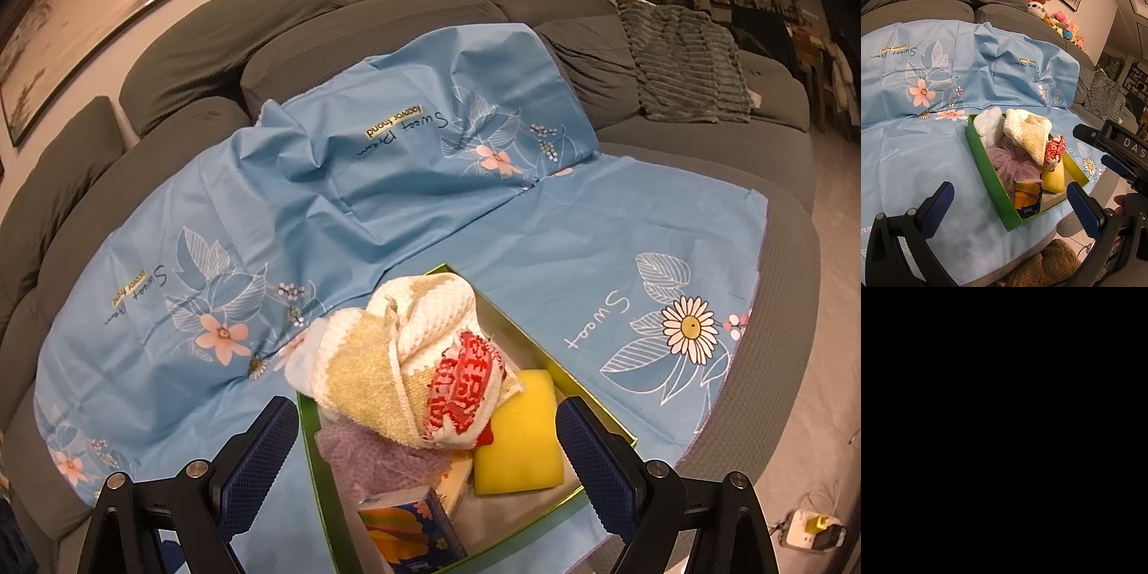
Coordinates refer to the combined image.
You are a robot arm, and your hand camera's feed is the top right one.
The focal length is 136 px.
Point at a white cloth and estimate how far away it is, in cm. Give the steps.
Position in the image: (989, 126)
Edge pixels: (983, 110), (998, 141)
Size in the image = √((998 - 983)² + (141 - 110)²) = 34 px
True size ≈ 7.5 cm
Distance from the camera = focal length × true size / size in the image = 136 × 7.5 / 34 = 30.0 cm
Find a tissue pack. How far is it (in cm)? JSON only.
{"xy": [1028, 197], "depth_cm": 21.9}
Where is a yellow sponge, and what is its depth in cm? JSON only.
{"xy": [1054, 179], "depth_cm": 27.8}
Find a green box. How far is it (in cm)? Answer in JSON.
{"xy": [978, 152], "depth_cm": 27.8}
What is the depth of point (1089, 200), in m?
0.08
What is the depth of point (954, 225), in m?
0.19
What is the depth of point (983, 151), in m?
0.25
